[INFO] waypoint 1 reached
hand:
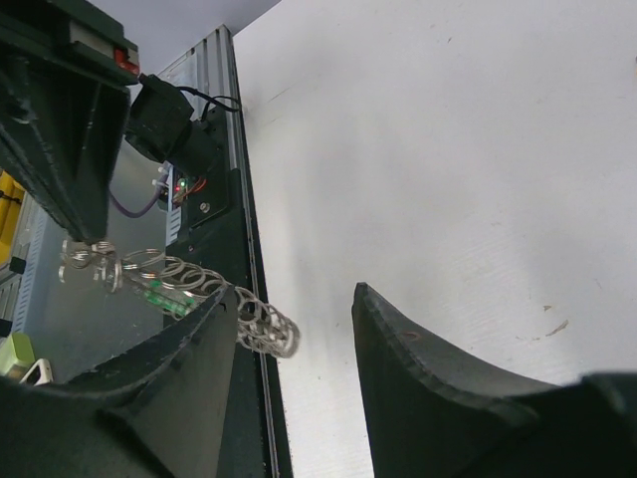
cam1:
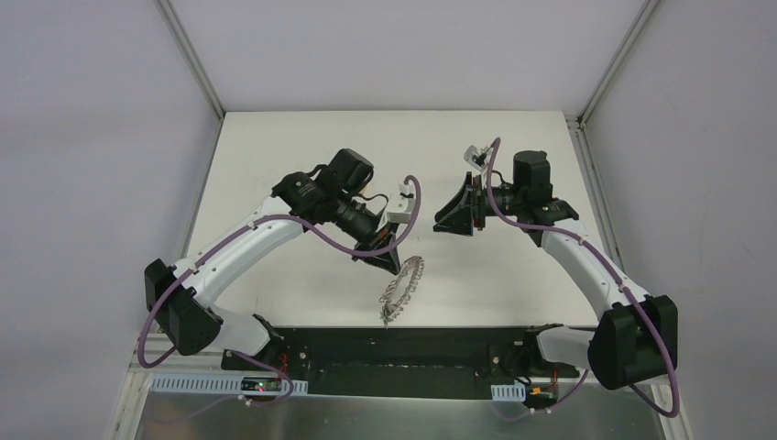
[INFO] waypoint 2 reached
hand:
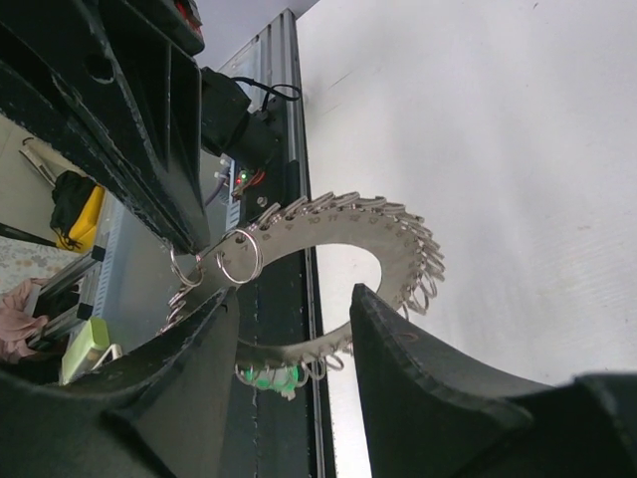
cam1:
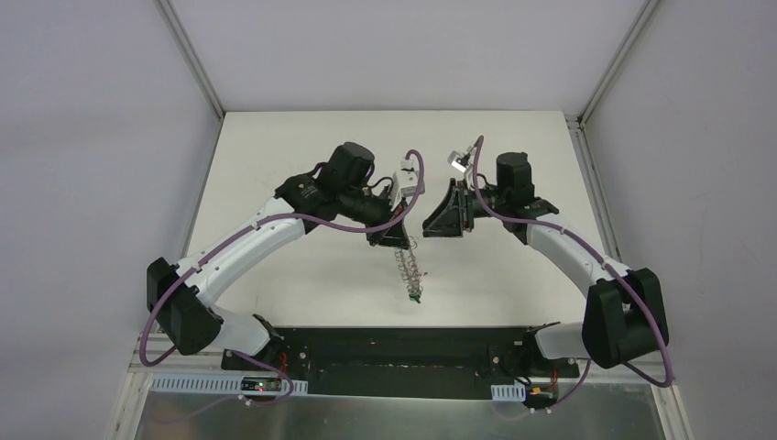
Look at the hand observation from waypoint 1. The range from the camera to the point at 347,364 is 14.6 inches.
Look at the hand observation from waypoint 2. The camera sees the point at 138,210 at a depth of 6.2 inches.
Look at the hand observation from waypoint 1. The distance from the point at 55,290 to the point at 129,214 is 7.5 inches.
